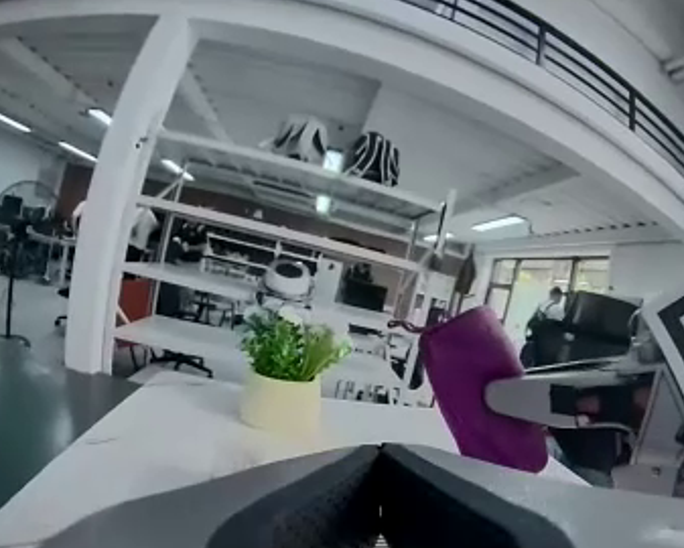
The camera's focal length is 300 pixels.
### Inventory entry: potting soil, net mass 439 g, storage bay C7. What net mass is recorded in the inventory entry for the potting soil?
The recorded net mass is 439 g.

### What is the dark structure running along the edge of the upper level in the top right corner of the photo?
It is a dark railing with horizontal bars.

### Report the depth value at the surface at column 437, row 337. (in centimetres)
23.2 cm.

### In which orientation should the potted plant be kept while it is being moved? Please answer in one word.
Upright

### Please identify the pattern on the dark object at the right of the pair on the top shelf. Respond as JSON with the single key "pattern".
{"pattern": "stripes"}

### Find the distance between the plant at column 287, row 354 and the surface at column 638, row 218. (in centimetres)
447.1 cm.

### Of the surface at column 437, row 382 and the surface at column 520, row 134, which has the smaller depth?
The surface at column 437, row 382.

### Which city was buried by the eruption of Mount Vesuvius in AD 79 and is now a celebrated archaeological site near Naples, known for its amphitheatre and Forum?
Pompeii

### Is the plant at column 287, row 354 more remote from the camera than the surface at column 522, row 183?
No.

